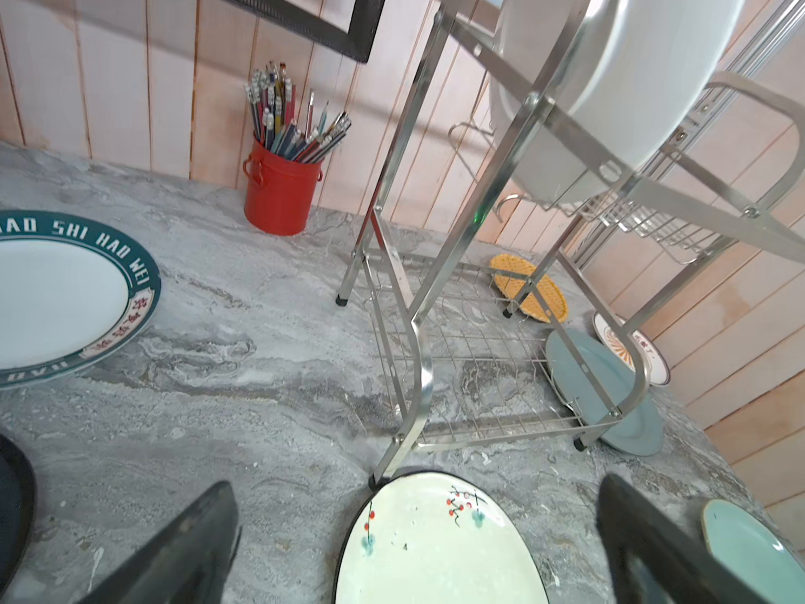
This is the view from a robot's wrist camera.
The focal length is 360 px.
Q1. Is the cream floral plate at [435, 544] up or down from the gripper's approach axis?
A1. Move the gripper down.

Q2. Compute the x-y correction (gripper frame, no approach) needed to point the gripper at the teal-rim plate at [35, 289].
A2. Move the gripper 0.361 meters to the left and 0.068 meters down.

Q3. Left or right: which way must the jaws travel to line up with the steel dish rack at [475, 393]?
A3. Right!

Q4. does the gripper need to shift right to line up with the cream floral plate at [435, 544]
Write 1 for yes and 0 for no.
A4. 1

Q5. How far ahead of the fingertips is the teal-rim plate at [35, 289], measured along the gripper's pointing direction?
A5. I'd say 0.255 meters.

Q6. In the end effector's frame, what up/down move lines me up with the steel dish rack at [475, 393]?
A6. It's 0.253 meters down in the gripper's frame.

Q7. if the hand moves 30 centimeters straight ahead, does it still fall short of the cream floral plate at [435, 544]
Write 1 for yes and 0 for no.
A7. 0

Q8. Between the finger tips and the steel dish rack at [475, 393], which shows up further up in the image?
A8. In the image, the steel dish rack at [475, 393] appears further up.

